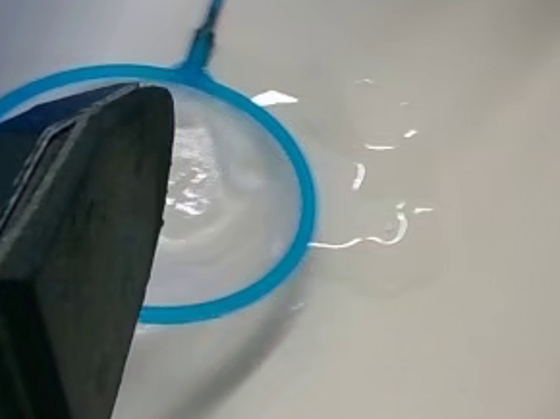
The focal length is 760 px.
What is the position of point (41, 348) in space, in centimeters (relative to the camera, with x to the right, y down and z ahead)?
(-1.9, 1.1, 6.5)

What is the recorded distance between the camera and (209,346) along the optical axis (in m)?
0.164

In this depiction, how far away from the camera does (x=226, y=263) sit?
0.170 metres

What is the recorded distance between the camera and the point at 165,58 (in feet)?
0.619

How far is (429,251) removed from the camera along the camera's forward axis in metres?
0.177

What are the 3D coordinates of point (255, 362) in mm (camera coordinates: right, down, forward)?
(-4, 31, 163)

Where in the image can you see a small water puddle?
(379, 192)

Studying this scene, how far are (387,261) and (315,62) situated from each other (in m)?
0.055

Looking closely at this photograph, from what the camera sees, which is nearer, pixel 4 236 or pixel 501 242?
pixel 4 236

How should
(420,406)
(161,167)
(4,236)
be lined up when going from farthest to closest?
(420,406)
(161,167)
(4,236)

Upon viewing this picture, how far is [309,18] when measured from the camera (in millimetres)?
198

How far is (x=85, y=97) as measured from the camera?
0.085 metres

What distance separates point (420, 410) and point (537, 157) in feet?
0.236

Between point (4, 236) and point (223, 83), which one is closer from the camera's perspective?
point (4, 236)

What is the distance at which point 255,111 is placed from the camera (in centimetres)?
18.6

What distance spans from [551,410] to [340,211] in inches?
2.54

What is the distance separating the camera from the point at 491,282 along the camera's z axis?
175 millimetres

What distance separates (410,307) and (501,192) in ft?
0.128
